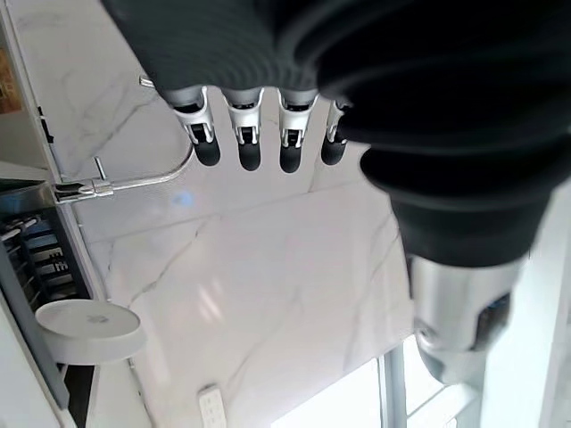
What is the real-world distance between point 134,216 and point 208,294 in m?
0.30

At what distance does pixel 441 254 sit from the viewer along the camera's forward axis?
0.239 ft

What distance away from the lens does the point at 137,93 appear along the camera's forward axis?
679 millimetres

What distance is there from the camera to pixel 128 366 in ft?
2.43

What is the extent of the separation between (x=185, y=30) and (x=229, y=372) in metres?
1.00

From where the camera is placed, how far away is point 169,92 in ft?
0.32

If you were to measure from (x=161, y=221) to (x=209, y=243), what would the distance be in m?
0.14

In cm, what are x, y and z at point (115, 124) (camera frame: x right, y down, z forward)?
(-42.2, -25.1, 66.7)

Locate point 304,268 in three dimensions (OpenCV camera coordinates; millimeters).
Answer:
(42, 138, 986)

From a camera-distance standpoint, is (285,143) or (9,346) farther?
(9,346)

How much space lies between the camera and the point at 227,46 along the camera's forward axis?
66 mm

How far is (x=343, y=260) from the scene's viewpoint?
1.07 m

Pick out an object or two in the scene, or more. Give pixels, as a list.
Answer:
- plate (87, 330)

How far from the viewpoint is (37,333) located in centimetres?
28.1

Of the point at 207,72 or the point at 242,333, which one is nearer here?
the point at 207,72

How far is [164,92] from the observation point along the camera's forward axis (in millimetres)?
96

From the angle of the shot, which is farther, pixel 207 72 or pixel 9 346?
pixel 9 346

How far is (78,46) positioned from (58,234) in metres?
0.43
